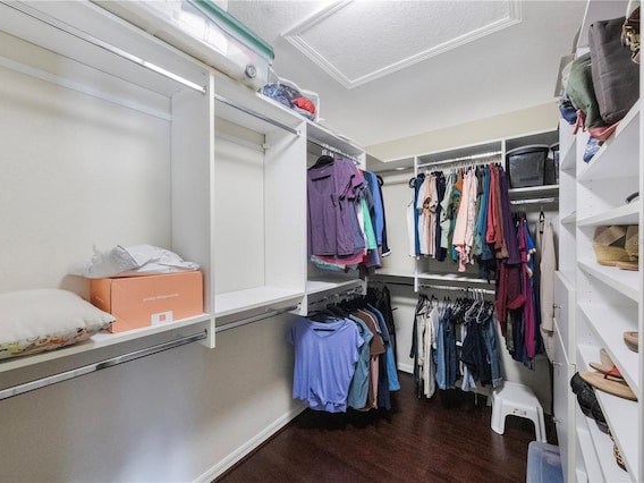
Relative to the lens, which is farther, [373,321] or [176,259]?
[373,321]

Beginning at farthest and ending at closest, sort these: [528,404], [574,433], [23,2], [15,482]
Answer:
[528,404] → [574,433] → [15,482] → [23,2]

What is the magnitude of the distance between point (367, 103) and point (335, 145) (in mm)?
509

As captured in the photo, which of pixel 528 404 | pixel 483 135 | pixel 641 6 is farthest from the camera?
pixel 483 135

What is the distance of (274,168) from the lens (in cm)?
185

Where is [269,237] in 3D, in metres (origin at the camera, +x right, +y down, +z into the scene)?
(-0.37, -0.03, 1.87)

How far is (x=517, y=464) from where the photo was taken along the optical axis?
1779 mm

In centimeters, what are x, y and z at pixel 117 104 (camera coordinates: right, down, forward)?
(-92, -61, 118)

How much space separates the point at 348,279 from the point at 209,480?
160cm

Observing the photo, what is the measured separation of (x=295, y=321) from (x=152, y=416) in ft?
3.42

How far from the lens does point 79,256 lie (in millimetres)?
1067

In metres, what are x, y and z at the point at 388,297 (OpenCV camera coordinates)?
(0.67, 0.58, 2.82)

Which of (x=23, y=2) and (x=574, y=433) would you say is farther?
(x=574, y=433)

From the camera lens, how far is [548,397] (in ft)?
7.73

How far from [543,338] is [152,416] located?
2.52m

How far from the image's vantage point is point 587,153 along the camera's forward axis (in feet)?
3.66

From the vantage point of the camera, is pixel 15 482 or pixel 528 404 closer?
pixel 15 482

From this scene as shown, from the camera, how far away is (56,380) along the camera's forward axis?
81 cm

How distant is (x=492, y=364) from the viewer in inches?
88.1

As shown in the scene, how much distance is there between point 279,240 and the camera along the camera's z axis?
1.82m

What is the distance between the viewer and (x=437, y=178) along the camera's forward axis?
2442 millimetres

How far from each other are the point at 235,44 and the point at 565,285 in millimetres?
1942

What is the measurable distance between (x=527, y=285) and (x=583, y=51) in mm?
1488
